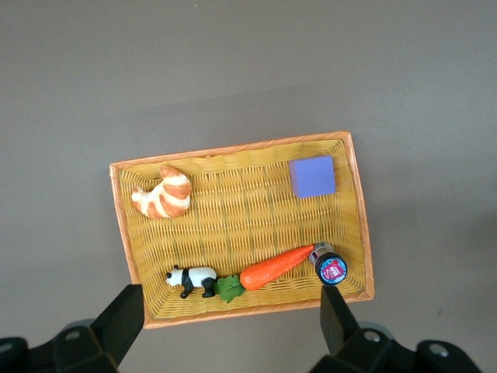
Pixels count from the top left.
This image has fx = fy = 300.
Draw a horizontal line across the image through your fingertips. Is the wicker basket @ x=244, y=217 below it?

No.

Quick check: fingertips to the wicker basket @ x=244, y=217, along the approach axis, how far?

~0.386 meters.

